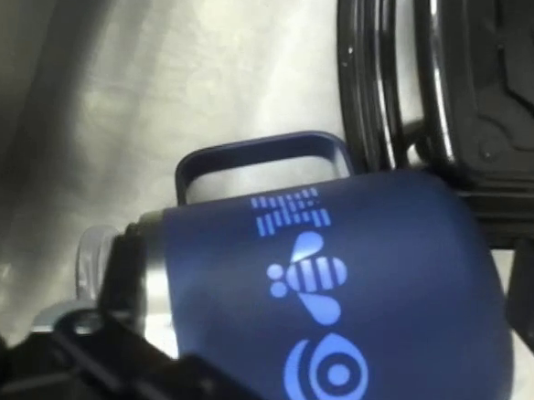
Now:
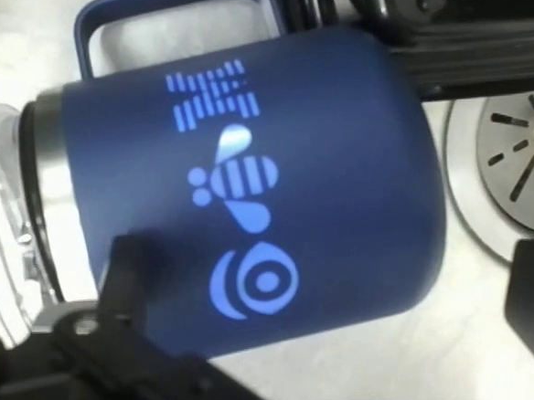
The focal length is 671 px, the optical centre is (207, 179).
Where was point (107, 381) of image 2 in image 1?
on the gripper
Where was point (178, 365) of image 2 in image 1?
on the gripper
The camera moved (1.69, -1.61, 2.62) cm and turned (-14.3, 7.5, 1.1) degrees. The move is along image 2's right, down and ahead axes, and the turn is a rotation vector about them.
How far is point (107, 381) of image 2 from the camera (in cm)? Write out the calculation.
In image 1: it moves with the camera, so can't triangulate
Estimated depth ~ 9.9 cm
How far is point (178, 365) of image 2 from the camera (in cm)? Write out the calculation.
In image 1: it moves with the camera, so can't triangulate
Estimated depth ~ 9.6 cm
